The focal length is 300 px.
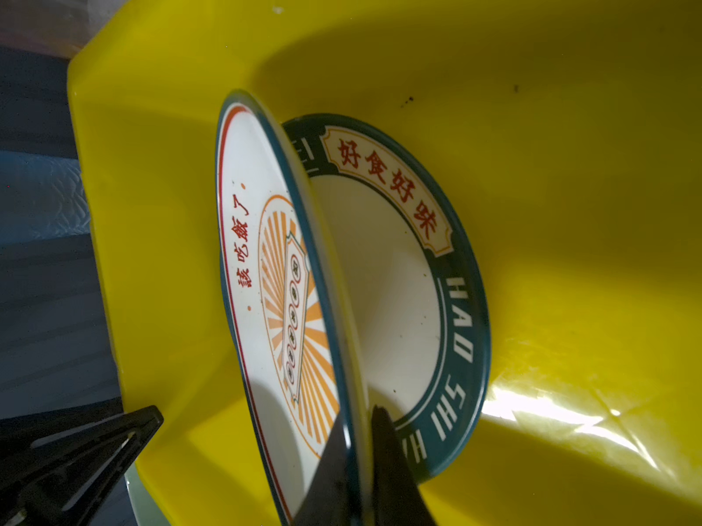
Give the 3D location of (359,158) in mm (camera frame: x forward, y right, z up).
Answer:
(142, 4, 48)

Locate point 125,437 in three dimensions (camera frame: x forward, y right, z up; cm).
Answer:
(19.9, -14.4, -10.5)

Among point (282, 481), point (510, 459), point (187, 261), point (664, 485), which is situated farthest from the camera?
point (187, 261)

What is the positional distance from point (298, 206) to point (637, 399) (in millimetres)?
138

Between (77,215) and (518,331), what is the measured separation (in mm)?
392

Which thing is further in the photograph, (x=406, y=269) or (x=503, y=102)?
(x=406, y=269)

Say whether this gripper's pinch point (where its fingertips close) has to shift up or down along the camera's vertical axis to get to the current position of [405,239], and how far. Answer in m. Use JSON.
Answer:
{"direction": "up", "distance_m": 0.059}

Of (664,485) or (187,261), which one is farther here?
(187,261)

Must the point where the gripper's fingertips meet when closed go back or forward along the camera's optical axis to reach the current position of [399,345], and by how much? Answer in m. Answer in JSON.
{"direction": "forward", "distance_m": 0.060}

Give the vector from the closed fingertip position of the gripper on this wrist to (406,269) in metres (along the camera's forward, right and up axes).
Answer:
(0.048, 0.024, 0.046)

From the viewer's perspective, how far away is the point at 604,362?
0.362ft

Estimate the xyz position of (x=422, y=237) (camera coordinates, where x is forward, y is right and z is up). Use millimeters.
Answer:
(132, 32, 11)

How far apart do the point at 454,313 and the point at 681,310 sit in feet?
0.241

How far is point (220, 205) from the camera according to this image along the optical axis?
197 millimetres

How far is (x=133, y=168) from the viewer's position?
18.6 cm

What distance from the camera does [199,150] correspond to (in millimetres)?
211

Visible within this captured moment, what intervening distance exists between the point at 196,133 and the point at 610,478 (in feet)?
0.926

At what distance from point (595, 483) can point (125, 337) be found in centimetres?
26.1

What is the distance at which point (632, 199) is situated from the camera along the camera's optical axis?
9.7 cm

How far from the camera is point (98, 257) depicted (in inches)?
7.24

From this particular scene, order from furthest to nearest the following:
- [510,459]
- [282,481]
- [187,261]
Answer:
[187,261] > [282,481] > [510,459]

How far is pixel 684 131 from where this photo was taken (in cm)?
8.6

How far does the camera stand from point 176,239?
0.694 ft

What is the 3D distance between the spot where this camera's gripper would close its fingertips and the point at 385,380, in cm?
7.3

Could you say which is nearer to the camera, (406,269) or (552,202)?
(552,202)

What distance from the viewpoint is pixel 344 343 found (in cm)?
6.9

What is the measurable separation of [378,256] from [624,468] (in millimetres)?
128
